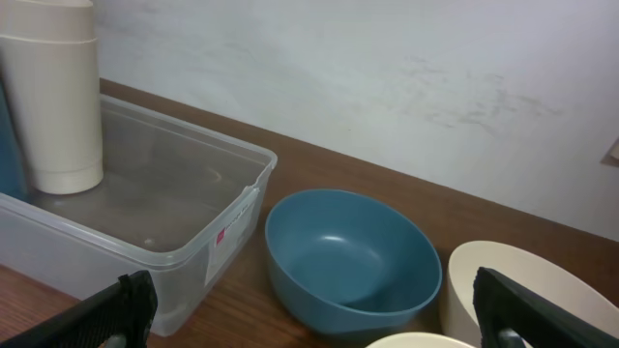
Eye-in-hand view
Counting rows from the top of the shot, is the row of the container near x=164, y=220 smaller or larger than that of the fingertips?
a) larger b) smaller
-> b
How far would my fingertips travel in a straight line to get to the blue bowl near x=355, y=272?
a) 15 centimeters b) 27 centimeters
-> b
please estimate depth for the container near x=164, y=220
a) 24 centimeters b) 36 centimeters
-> b
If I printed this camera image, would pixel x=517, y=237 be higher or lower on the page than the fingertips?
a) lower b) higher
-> b
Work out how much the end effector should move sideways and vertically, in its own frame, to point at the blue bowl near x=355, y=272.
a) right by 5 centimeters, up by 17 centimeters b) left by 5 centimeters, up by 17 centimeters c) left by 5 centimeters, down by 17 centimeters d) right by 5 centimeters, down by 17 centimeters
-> d
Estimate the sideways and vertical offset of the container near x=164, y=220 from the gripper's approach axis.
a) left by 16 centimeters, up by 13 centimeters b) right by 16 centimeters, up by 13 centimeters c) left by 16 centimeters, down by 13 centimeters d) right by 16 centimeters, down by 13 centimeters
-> c
